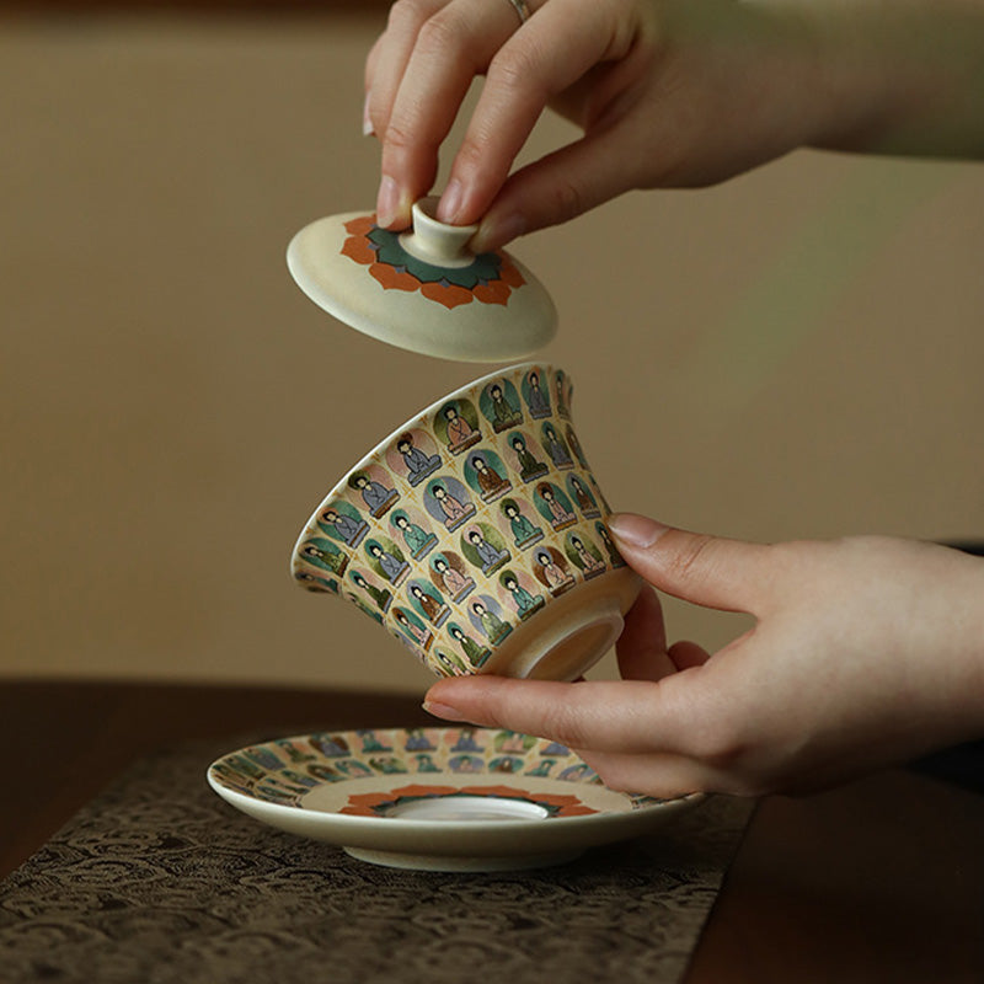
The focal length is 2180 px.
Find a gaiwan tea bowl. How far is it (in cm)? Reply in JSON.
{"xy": [479, 535], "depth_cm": 53.8}
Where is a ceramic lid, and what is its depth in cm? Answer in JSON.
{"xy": [422, 288], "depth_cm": 54.1}
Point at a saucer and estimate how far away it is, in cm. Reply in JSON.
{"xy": [437, 797], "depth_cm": 59.7}
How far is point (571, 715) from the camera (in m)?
0.538
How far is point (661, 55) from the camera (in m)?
0.676
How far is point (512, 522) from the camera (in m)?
0.539
